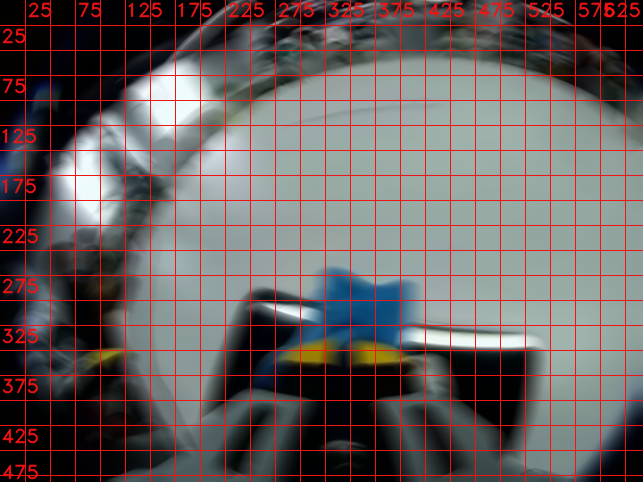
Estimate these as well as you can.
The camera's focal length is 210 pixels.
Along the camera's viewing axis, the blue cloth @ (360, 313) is 115 mm out.
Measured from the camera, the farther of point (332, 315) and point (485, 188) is point (485, 188).
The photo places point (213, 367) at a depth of 157 mm.
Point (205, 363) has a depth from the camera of 162 mm.
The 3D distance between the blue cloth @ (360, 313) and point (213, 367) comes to 159 mm.
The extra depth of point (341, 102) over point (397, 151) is 163 mm.
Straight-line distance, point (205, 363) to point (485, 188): 331 mm.
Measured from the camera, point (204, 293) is 214 mm away.
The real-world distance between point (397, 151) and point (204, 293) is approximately 289 mm.
